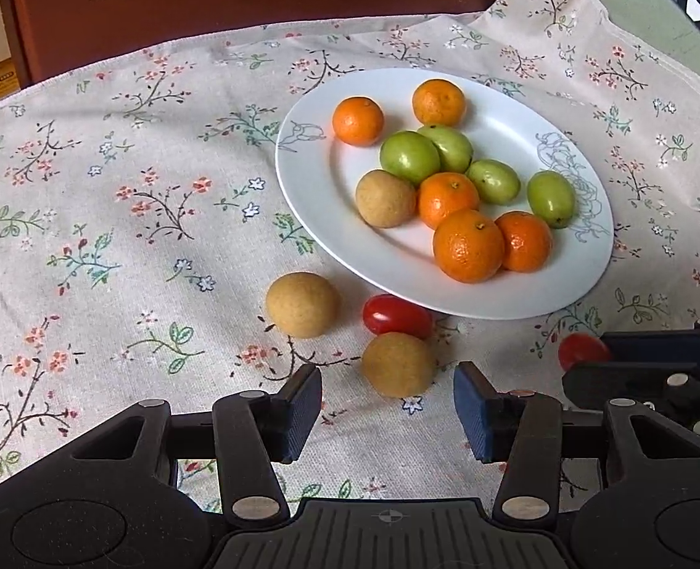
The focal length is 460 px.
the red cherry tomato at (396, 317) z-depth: 19 centimeters
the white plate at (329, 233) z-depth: 21 centimeters
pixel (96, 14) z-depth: 24 centimeters
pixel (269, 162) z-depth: 25 centimeters
